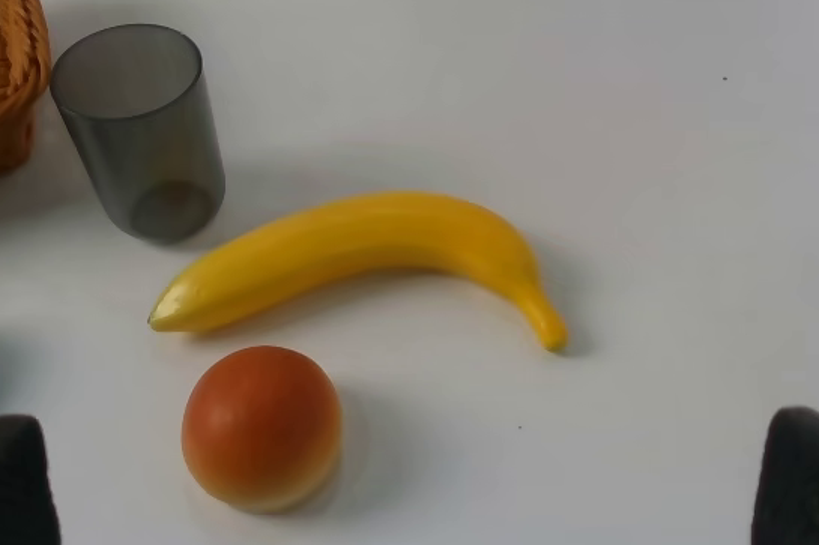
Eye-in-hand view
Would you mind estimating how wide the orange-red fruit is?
approximately 6.4 cm
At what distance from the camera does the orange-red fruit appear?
approximately 35.5 cm
